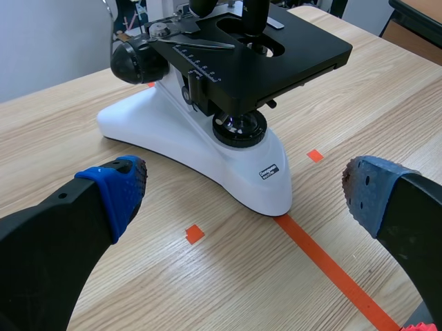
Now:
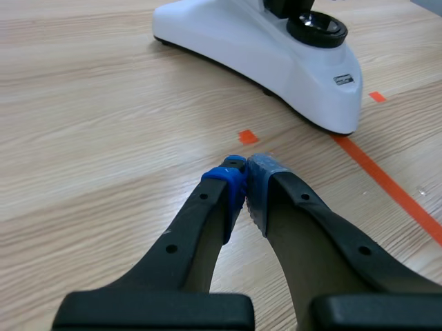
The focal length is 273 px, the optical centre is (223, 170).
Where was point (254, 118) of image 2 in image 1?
[199, 210]
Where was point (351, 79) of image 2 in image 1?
[277, 169]
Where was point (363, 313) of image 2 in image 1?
out of view
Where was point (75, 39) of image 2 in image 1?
[32, 151]
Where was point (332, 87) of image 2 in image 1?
[259, 181]
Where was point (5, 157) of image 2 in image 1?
out of view
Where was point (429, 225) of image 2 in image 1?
[356, 296]
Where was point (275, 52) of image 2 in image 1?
[206, 153]
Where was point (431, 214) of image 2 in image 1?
[359, 283]
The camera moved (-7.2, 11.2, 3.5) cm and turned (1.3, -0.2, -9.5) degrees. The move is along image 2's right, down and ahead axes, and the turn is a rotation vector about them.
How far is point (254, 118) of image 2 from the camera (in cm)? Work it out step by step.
Same point in image 1: (199, 210)
Lens distortion: small
With the camera's turn undone = (199, 210) rotated by (-1.3, 0.2, 9.5) degrees = (193, 212)
Shift in y = 212 − 118 = 94 px
Pixels from centre = 212 − 170 = 42 px
Depth = (focal length × move down − pixels from centre × move ahead) ÷ shift = (273 × 11.2 − 42 × 3.5) ÷ 94 = (3057.6 − 147) ÷ 94 = 2910.6 ÷ 94 = 31.0 cm
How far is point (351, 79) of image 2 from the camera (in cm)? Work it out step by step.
Same point in image 1: (277, 169)
Lens distortion: small
With the camera's turn undone = (277, 169) rotated by (-1.3, 0.2, 9.5) degrees = (277, 184)
Shift in y = 184 − 79 = 105 px
Pixels from centre = 184 − 170 = 14 px
Depth = (focal length × move down − pixels from centre × move ahead) ÷ shift = (273 × 11.2 − 14 × 3.5) ÷ 105 = (3057.6 − 49) ÷ 105 = 3008.6 ÷ 105 = 28.7 cm
